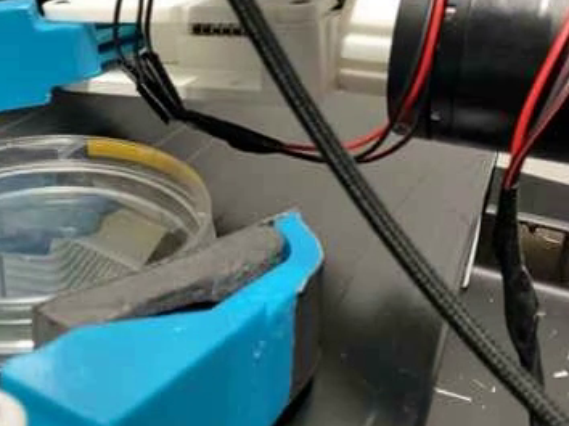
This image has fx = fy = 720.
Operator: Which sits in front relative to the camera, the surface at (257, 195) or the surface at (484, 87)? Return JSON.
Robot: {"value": "surface at (484, 87)"}
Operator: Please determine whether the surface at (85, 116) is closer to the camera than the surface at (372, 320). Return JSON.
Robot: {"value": false}
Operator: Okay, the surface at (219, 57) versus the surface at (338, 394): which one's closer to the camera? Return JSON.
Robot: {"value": "surface at (338, 394)"}
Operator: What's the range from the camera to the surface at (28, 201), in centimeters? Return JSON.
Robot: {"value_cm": 20.5}
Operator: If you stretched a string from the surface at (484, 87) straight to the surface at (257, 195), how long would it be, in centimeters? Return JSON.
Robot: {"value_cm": 9.2}
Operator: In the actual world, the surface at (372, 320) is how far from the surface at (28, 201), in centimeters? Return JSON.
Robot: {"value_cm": 10.2}
